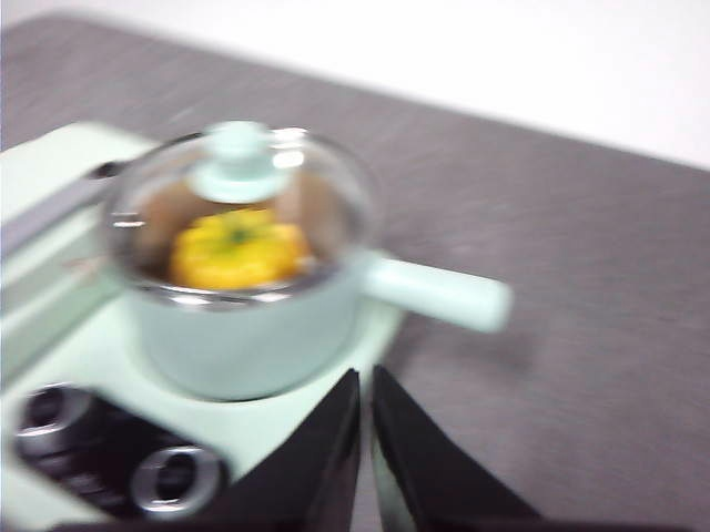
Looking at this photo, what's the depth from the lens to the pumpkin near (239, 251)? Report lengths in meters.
Around 0.318 meters.
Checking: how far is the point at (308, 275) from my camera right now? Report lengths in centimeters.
Around 24.7 centimeters.
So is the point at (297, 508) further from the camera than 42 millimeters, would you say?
Yes.
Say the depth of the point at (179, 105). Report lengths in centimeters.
Around 68.1 centimeters.
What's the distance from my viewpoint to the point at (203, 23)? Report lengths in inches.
Around 32.1 inches.
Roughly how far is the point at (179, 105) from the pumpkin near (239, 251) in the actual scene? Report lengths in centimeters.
Around 45.1 centimeters.
